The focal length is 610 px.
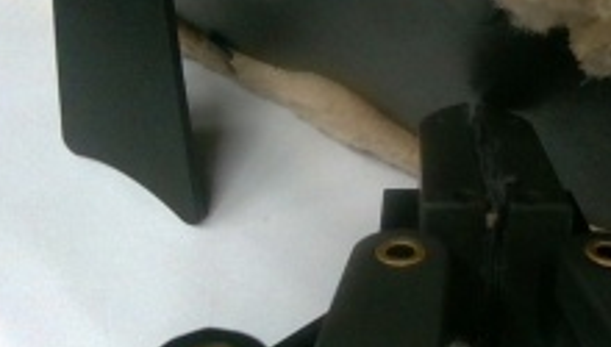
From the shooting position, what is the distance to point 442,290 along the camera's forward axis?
66 millimetres

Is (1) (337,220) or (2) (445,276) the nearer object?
(2) (445,276)

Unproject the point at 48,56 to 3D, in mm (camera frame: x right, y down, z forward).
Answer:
(-83, -39, 212)

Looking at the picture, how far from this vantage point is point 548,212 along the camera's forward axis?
0.073m

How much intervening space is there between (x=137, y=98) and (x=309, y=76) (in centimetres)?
4.5

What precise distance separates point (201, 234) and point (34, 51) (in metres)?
0.093

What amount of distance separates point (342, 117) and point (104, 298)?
0.077 m

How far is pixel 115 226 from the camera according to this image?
17.8 centimetres

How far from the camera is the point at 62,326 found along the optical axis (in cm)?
16.6

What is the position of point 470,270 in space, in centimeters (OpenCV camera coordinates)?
(2.2, 1.3, 8.0)

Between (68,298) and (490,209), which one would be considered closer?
(490,209)

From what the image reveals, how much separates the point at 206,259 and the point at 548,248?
0.361 feet

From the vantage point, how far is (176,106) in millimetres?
145

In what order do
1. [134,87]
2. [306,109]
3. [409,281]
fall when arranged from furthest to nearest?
[306,109] > [134,87] > [409,281]

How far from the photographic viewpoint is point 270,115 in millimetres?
188

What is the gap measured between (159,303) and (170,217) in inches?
0.94

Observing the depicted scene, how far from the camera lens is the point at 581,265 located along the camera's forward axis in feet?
0.220

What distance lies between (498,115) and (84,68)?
110 millimetres

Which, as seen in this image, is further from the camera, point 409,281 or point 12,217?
point 12,217

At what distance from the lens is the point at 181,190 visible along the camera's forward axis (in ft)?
0.554

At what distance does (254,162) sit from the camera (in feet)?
0.594

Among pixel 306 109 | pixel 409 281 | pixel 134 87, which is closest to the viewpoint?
pixel 409 281

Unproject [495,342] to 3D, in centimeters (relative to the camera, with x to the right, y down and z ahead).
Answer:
(2.6, 2.4, 8.2)
